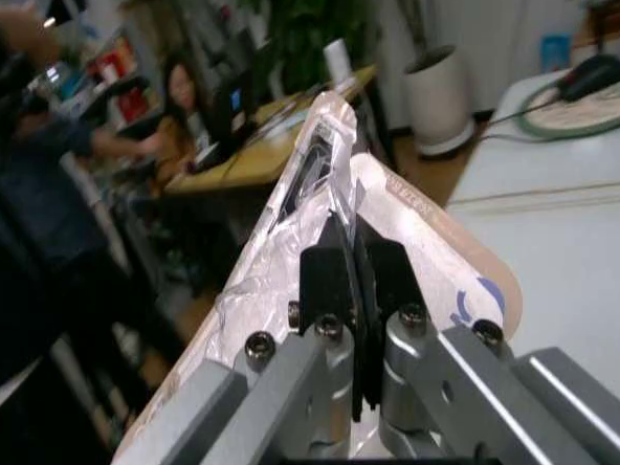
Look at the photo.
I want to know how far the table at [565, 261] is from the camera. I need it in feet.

1.3ft

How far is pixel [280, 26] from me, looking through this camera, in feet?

8.2ft

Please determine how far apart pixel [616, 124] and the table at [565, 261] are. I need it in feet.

0.9ft

